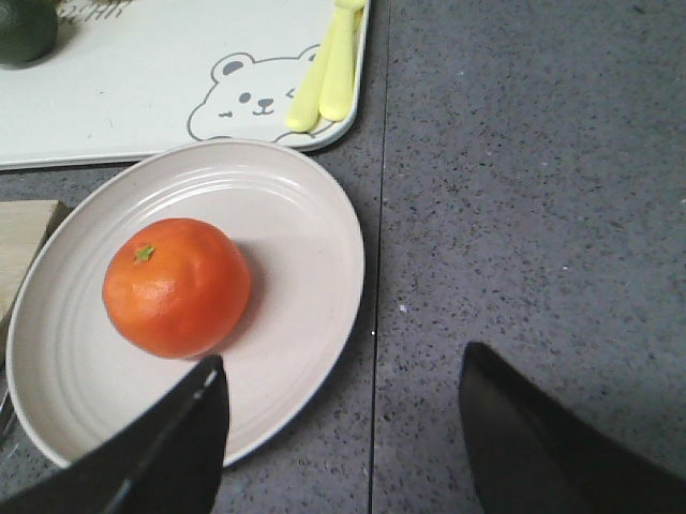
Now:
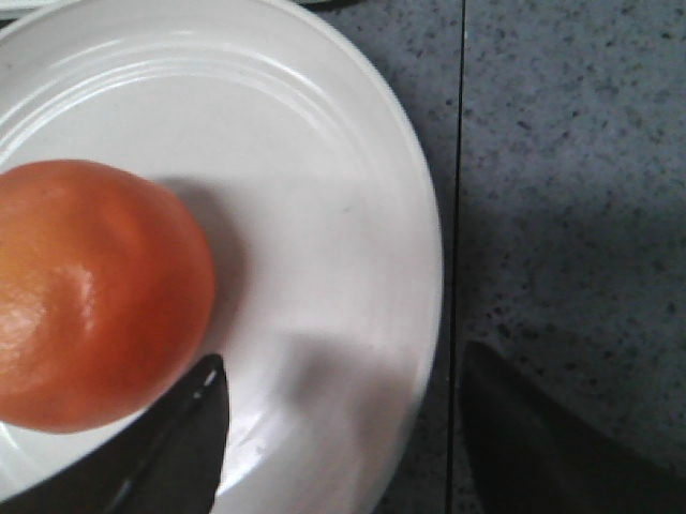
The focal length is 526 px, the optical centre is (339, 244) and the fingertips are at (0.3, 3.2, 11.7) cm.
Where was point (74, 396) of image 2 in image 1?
[186, 320]
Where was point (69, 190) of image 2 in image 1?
[188, 227]
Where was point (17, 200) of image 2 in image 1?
[164, 231]
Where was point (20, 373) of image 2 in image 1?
[165, 302]
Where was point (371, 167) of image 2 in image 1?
[332, 228]
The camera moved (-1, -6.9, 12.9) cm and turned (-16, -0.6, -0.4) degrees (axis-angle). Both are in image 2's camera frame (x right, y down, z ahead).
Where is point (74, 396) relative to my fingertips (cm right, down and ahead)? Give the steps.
Same point in image 1: (186, 320)
Lens distortion: small
Corrected for the turn = (186, 320) rotated by (16, 0.6, 0.4) degrees = (192, 171)
Disparity in y = 171 - 396 = -225 px
Pixels from centre = 171 - 244 = -73 px
Depth = (focal length * move down - pixels from centre * move ahead) / disparity = (526 * (-6.9) - (-73) * 12.9) / (-225) = (-3629.4 - (-941.7)) / (-225) = -2687.7 / (-225) = 11.9 cm
Right of the camera = (x - centre x) * depth / focal length = (74 - 339) * 11.9 / 526 = -6.0 cm
Down from the camera = (y - centre y) * depth / focal length = (396 - 244) * 11.9 / 526 = 3.4 cm
From the fingertips = (right, down, depth) - fingertips = (-6.0, 3.4, 11.9) - (0.3, 3.2, 11.7) = (-6.3, 0.2, 0.2) cm
If I closed now, would that point be between the fingertips? no
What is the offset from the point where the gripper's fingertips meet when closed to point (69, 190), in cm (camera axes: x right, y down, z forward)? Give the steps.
Same point in image 1: (188, 227)
Lens distortion: small
Corrected for the turn = (188, 227) rotated by (16, 0.6, 0.4) degrees = (187, 74)
Disparity in x = 187 - 69 = 118 px
Pixels from centre = 187 - 339 = -152 px
Depth = (focal length * move right - pixels from centre * move ahead) / disparity = (526 * (-1) - (-152) * 12.9) / 118 = (-526 - (-1960.8)) / 118 = 1434.8 / 118 = 12.2 cm
Right of the camera = (x - centre x) * depth / focal length = (69 - 339) * 12.2 / 526 = -6.3 cm
Down from the camera = (y - centre y) * depth / focal length = (190 - 244) * 12.2 / 526 = -1.3 cm
From the fingertips = (right, down, depth) - fingertips = (-6.3, -1.3, 12.2) - (0.3, 3.2, 11.7) = (-6.6, -4.5, 0.5) cm
If I closed now, would that point be between the fingertips? no
